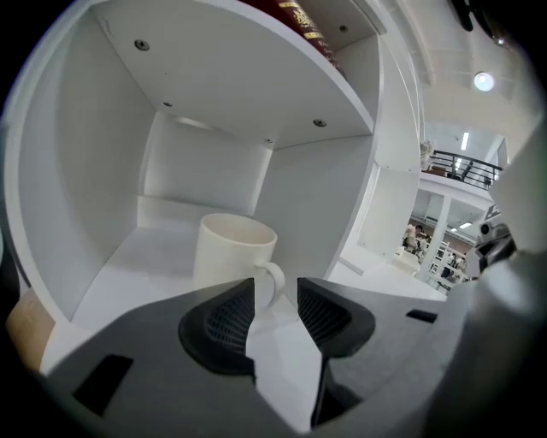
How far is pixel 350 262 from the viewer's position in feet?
1.295

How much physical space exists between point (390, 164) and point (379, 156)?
9.3 centimetres

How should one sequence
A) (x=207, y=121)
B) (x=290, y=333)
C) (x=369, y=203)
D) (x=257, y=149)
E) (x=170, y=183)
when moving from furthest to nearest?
(x=369, y=203)
(x=257, y=149)
(x=170, y=183)
(x=207, y=121)
(x=290, y=333)

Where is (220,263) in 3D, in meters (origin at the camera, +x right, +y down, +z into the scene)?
(-0.046, 0.039, 0.099)

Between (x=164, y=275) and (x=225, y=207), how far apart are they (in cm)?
19.7

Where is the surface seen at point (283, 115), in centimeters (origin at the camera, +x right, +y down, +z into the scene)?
(1.0, -12.3, 13.2)

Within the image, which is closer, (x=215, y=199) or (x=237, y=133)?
(x=237, y=133)

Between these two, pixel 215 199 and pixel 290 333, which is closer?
pixel 290 333

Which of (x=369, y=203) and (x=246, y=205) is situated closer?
(x=246, y=205)

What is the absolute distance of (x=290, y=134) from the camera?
179mm

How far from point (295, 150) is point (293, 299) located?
242 millimetres

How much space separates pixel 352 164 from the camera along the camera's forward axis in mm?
122

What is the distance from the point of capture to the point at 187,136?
21.0cm

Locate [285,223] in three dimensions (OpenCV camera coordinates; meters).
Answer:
(0.017, 0.010, 0.206)

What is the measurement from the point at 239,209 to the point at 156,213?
7.50 inches

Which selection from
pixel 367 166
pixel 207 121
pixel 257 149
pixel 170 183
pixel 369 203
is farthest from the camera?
pixel 369 203

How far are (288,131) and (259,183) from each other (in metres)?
0.171

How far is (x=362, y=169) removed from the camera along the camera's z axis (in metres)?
0.113

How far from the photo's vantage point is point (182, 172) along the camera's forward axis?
0.228 meters

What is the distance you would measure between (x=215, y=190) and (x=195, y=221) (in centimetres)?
8.6

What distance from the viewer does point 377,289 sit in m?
0.285

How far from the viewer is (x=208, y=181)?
10.27 inches

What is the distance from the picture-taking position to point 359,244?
706 mm
